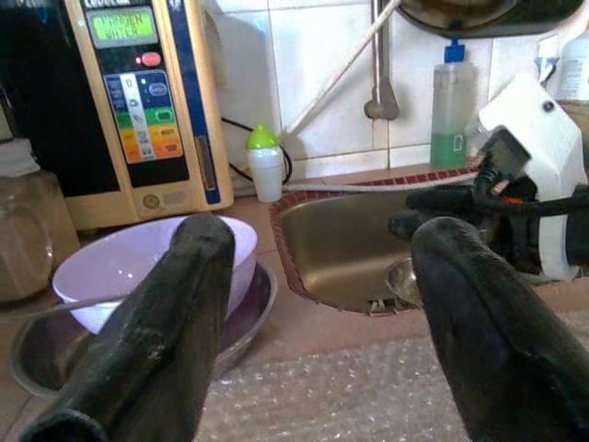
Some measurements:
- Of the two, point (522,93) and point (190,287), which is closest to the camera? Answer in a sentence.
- Comparing point (522,93) and point (190,287), the smaller distance from the camera belongs to point (190,287).
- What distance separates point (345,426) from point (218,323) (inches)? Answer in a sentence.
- Point (218,323) lies at a distance from point (345,426) of about 6.2 inches.
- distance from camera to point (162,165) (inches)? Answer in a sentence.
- From where the picture was taken, point (162,165) is about 18.1 inches away.
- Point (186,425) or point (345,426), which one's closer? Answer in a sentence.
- Measured from the camera, the closer of point (345,426) and point (186,425) is point (186,425).
